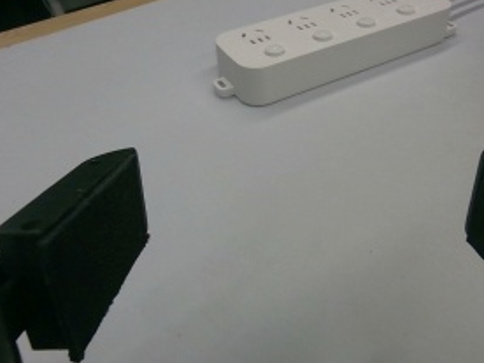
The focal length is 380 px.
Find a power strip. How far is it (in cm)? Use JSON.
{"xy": [295, 51], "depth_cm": 27.7}
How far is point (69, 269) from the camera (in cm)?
6.9
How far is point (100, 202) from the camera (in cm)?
7.7
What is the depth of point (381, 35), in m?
0.30
